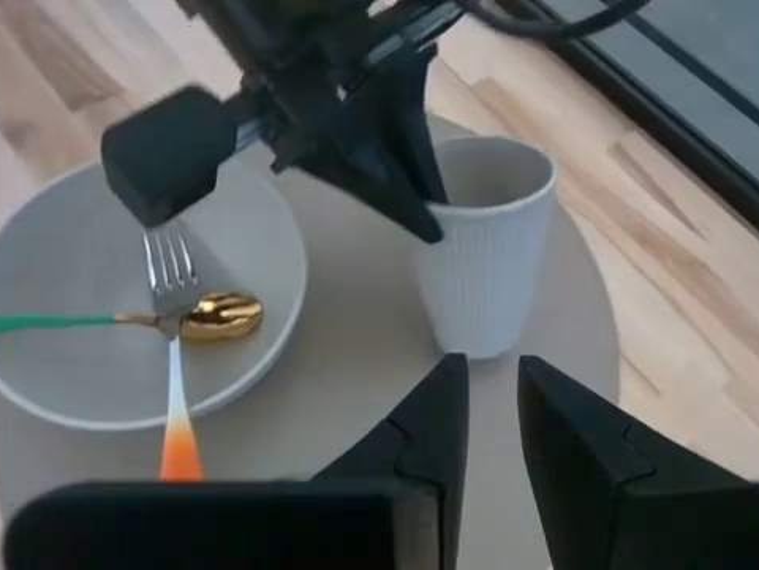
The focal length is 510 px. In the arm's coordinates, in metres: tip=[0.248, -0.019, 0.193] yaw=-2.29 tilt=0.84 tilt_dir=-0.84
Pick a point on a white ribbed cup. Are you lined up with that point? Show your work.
White ribbed cup: pixel (483, 238)
Spot straight below the gripper: (418, 482)
Error right in the picture ≈ 0.018 m
Error up in the picture ≈ 0.094 m
Picture right, in the arm's axes = (cos(yaw), sin(yaw)) = (cos(-2.29), sin(-2.29)) = (-0.659, -0.752)
Picture up, in the arm's axes = (-sin(yaw), cos(yaw)) = (0.752, -0.659)
Move = error right * picture right + error up * picture up = 0.018 * (-0.659, -0.752) + 0.094 * (0.752, -0.659) = (0.059, -0.075) m
New position = tip + move = (0.248, -0.019) + (0.059, -0.075) = (0.307, -0.094) m
Length of the move = sqrt(0.059^2 + (-0.075)^2) = 0.095 m
Lined up (within 0.02 m)? 0.095 >= 0.02, so no
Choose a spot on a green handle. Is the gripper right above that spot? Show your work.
Green handle: pixel (33, 322)
Spot straight below the gripper: (418, 482)
Error right in the picture ≈ -0.194 m
Error up in the picture ≈ 0.063 m
Picture right, in the arm's axes = (cos(yaw), sin(yaw)) = (cos(-2.29), sin(-2.29)) = (-0.659, -0.752)
Picture up, in the arm's axes = (-sin(yaw), cos(yaw)) = (0.752, -0.659)
Move = error right * picture right + error up * picture up = -0.194 * (-0.659, -0.752) + 0.063 * (0.752, -0.659) = (0.175, 0.104) m
New position = tip + move = (0.248, -0.019) + (0.175, 0.104) = (0.423, 0.085) m
Length of the move = sqrt(0.175^2 + 0.104^2) = 0.204 m
Lined up (within 0.02 m)? 0.204 >= 0.02, so no
